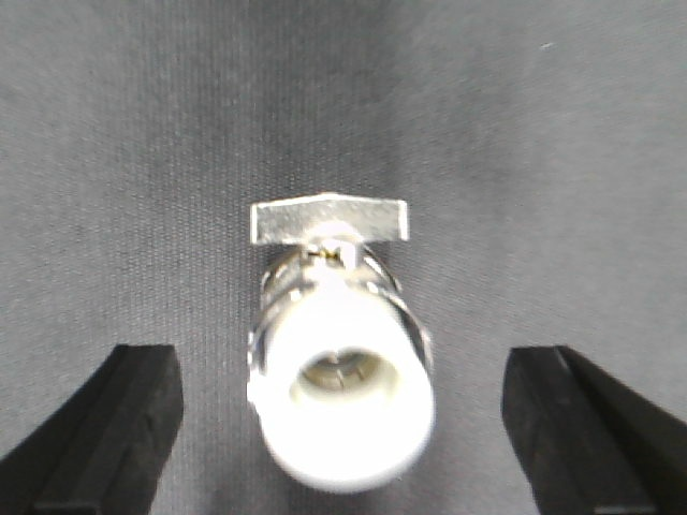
* **greater camera distance (the valve near column 340, row 364, the conveyor near column 557, row 161):** conveyor
* **the valve near column 340, row 364 ↔ the conveyor near column 557, row 161 distance (inches):** 4.9
* **nearer to lens (the spot at pixel column 482, row 468 / the spot at pixel column 64, row 227):** spot at pixel column 64, row 227
* **camera range to the spot at pixel column 465, row 274 (inches):** 8.4
* **viewer distance to the spot at pixel column 432, row 352 (inches):** 8.6
* **the spot at pixel column 599, row 162 z distance from camera (inches):** 8.2
* **the spot at pixel column 246, row 247 depth estimate (inches):** 7.9
